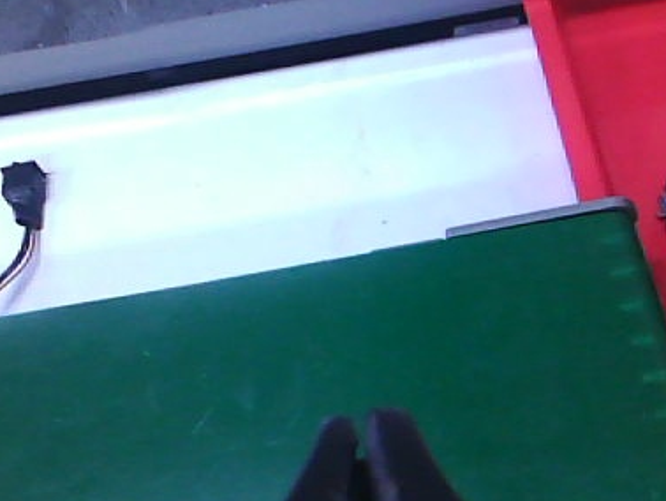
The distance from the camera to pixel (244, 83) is fifty-one centimetres.
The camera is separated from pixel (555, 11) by forty-seven centimetres.
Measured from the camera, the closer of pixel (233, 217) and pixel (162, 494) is pixel (162, 494).
